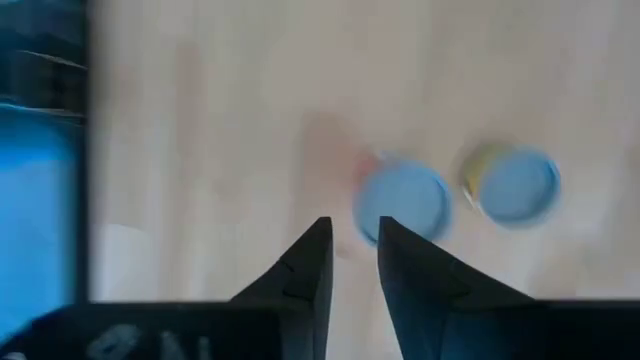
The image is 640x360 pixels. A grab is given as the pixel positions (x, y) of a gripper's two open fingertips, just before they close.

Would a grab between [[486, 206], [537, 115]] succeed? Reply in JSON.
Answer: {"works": false, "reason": "finger_hits_object"}

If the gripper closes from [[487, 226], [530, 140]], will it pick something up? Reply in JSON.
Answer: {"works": true}

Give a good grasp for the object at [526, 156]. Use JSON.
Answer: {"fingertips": [[478, 225], [528, 136]]}

